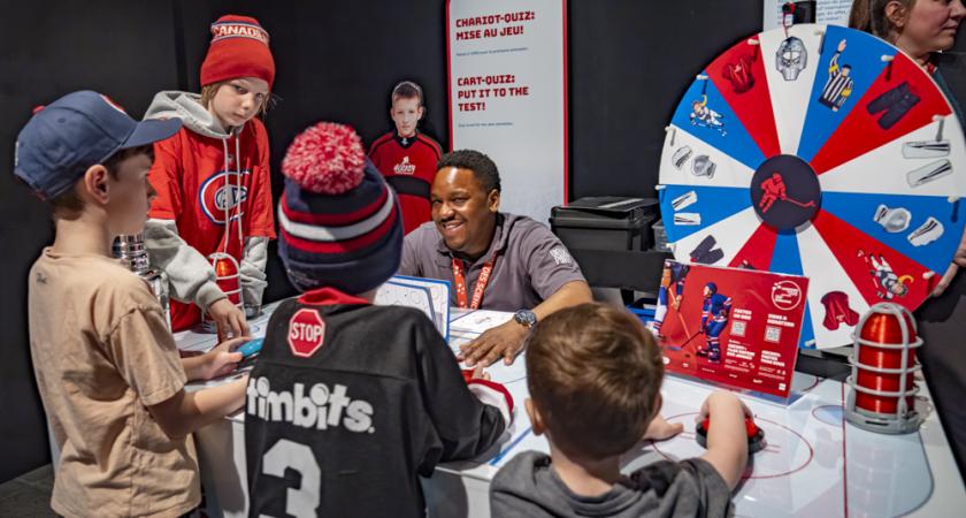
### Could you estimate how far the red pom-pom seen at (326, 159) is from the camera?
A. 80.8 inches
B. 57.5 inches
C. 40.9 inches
B

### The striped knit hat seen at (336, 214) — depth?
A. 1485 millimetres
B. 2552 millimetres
A

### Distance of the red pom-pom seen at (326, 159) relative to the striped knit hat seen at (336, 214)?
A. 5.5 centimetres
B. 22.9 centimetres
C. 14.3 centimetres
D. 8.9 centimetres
D

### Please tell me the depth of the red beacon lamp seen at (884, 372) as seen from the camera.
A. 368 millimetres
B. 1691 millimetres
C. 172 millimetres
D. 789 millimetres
B

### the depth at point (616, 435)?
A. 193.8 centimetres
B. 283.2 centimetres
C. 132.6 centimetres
C

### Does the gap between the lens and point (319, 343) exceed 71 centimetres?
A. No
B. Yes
B

